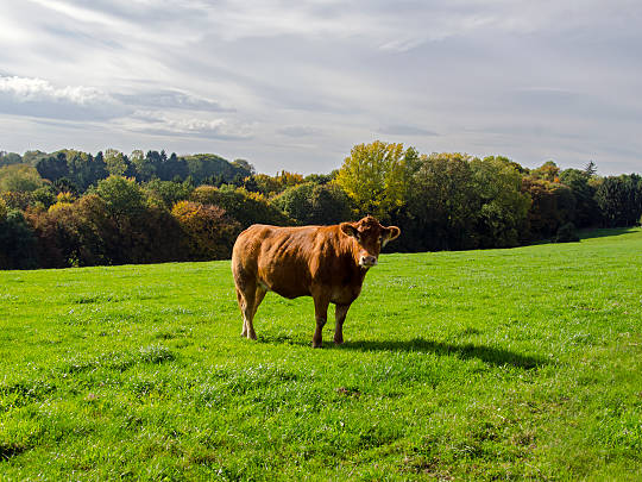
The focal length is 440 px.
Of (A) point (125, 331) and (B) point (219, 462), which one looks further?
(A) point (125, 331)

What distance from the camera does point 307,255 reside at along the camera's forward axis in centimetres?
1025

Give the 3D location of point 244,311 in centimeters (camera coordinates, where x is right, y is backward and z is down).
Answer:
(-193, -1105, 177)

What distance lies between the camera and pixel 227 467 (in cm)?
543

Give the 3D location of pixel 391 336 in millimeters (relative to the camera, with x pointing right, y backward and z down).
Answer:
(1786, -11143, 2404)

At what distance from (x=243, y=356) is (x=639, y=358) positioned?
846 cm

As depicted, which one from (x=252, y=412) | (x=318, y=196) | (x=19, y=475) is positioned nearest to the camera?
(x=19, y=475)

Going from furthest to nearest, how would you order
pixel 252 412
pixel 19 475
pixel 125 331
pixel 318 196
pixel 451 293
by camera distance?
pixel 318 196 → pixel 451 293 → pixel 125 331 → pixel 252 412 → pixel 19 475

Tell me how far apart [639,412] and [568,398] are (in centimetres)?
100

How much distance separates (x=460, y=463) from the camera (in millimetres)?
5799

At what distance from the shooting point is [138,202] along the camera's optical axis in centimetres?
6551

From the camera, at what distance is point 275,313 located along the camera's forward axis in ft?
46.8

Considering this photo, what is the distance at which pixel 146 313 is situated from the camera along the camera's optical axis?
13793 mm

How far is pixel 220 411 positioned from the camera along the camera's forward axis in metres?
6.73

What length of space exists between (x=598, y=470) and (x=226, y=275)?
2031cm

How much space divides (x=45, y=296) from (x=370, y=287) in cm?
1282

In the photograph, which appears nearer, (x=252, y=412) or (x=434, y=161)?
(x=252, y=412)

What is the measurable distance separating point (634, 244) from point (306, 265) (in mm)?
56648

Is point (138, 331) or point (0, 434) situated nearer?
point (0, 434)

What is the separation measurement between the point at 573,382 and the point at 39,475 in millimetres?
8556

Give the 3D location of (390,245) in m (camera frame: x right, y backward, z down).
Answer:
(12.10, -76.80, 0.83)

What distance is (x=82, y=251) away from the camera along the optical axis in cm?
5817

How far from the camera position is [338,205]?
76.0 m
